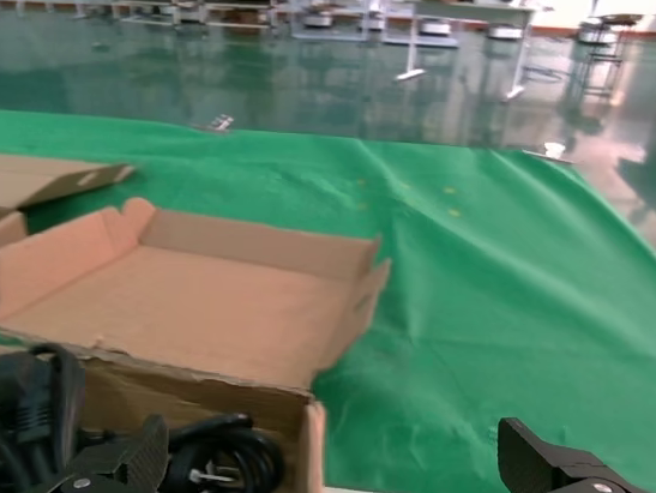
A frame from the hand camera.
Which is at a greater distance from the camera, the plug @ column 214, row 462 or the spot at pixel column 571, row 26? spot at pixel column 571, row 26
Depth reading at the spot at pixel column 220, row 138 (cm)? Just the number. 71.2
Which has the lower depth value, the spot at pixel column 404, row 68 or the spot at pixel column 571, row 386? spot at pixel column 571, row 386
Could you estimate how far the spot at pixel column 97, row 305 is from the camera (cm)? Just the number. 35.3
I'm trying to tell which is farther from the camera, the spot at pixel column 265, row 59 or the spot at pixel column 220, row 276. spot at pixel column 265, row 59
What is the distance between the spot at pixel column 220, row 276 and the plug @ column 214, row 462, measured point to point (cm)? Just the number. 18.7
